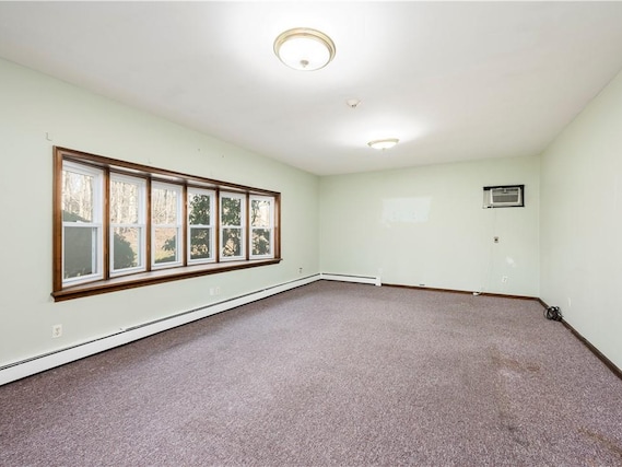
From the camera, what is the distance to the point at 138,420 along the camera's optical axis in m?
1.77

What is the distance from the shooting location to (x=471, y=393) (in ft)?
6.71

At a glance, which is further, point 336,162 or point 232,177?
point 336,162

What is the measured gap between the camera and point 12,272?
2242 millimetres

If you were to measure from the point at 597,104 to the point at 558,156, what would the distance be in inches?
52.8

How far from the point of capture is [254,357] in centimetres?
264

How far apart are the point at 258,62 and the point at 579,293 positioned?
4.13 meters

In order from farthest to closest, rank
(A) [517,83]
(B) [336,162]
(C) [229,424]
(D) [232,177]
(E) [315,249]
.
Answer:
(E) [315,249], (B) [336,162], (D) [232,177], (A) [517,83], (C) [229,424]

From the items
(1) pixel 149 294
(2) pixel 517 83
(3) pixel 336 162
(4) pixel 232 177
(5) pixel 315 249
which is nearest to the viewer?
(2) pixel 517 83

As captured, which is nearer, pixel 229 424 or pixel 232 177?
pixel 229 424

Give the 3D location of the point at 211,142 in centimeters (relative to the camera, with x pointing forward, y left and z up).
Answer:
(397, 144, 131)

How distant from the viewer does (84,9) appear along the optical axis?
5.51ft

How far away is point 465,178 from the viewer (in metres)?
5.28

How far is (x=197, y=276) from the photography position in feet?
12.3

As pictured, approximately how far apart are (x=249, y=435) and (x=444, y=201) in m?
5.20

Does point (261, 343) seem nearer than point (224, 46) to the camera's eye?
No

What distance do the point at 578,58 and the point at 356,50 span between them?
1.75m

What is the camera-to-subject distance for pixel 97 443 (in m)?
1.58

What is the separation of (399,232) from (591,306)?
336 centimetres

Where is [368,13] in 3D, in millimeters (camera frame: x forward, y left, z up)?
(1678, -356, 1349)

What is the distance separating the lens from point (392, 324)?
359 cm

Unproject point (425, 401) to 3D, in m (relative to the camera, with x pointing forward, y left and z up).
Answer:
(1.95, -0.82, -1.20)

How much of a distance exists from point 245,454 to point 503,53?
319 centimetres
